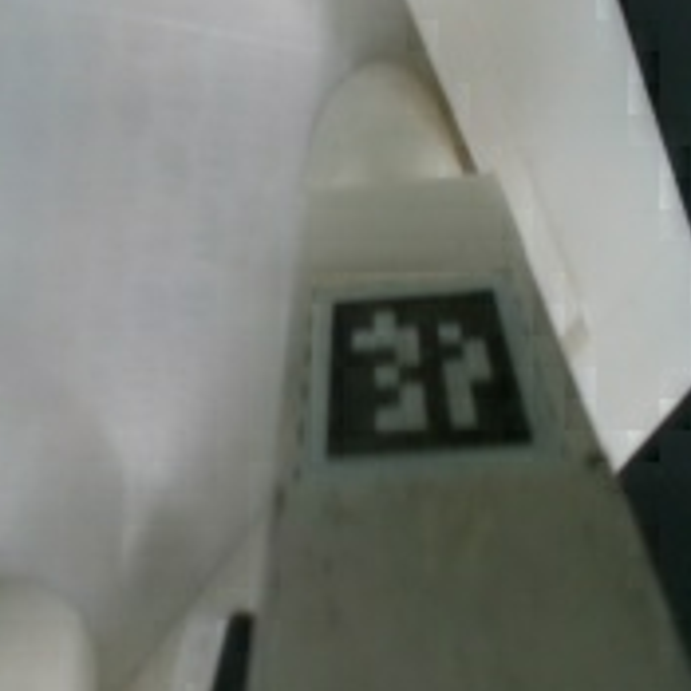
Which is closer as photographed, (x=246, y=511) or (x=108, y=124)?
(x=108, y=124)

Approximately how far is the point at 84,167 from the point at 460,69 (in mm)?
79

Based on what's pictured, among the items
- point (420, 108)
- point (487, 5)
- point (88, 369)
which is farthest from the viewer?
point (88, 369)

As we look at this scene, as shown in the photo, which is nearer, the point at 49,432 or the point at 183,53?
the point at 183,53

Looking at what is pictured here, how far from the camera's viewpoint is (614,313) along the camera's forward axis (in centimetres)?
12.0

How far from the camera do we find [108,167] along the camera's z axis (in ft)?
0.439

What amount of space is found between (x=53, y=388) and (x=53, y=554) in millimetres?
28

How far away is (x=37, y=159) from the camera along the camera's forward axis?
132 millimetres

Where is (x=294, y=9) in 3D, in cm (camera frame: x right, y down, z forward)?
(-1.0, -3.8, 12.6)

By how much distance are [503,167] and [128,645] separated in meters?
0.123

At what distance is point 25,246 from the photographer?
13.7 cm

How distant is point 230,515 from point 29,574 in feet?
0.166

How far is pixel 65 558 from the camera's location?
16.2 cm

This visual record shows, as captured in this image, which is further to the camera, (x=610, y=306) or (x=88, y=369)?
(x=88, y=369)

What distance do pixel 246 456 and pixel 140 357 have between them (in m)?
0.028

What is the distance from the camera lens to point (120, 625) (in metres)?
0.170

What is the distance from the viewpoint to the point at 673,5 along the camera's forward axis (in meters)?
0.131

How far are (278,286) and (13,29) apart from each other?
0.193 feet

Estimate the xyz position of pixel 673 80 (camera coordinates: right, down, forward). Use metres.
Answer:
(0.073, -0.033, 0.136)

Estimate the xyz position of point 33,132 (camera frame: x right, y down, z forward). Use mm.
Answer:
(-63, -24, 131)

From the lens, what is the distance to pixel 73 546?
0.161 meters

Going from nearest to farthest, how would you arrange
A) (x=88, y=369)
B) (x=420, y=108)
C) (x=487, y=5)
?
(x=487, y=5) < (x=420, y=108) < (x=88, y=369)

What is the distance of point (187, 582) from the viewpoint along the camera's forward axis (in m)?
0.167
